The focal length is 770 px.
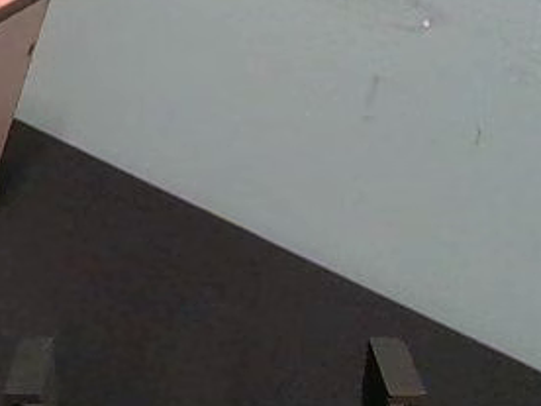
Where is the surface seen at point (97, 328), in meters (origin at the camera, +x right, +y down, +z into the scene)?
(-0.078, 0.056, 0.348)

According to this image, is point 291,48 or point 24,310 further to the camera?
point 291,48

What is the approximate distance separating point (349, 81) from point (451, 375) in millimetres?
167

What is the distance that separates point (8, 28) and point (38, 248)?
14.9 centimetres

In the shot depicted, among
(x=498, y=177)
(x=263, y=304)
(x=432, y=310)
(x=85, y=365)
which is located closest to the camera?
(x=85, y=365)

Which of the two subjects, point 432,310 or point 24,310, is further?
point 432,310

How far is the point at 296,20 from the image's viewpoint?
423 millimetres

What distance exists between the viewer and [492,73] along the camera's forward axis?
42.1 cm

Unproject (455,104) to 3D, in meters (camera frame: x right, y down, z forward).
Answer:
(0.100, -0.054, 0.432)

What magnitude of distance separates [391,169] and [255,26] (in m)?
0.113

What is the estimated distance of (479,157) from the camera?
444mm

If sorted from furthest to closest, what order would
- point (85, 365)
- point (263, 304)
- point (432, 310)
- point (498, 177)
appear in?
1. point (432, 310)
2. point (498, 177)
3. point (263, 304)
4. point (85, 365)

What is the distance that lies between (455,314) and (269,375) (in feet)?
0.541

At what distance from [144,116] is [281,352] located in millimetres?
167

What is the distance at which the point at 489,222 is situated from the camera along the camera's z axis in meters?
0.461

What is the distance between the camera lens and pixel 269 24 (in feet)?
1.400

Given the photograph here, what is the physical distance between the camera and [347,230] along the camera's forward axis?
0.478m

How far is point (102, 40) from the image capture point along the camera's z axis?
446 mm

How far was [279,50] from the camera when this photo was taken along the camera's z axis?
43.3cm

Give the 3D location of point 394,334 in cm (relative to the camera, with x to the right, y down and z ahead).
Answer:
(6.6, 7.0, 44.0)

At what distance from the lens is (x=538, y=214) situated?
1.490 ft

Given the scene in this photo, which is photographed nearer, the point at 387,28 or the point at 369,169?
the point at 387,28

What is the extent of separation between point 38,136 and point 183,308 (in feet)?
0.502
